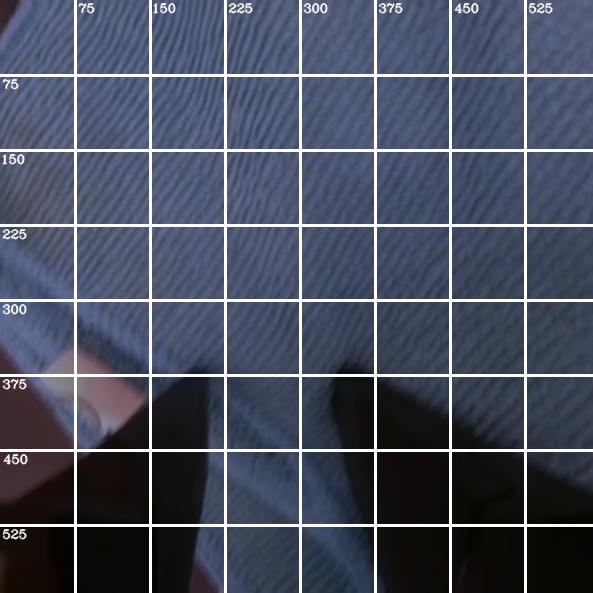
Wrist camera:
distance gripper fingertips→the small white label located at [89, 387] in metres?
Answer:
0.042 metres
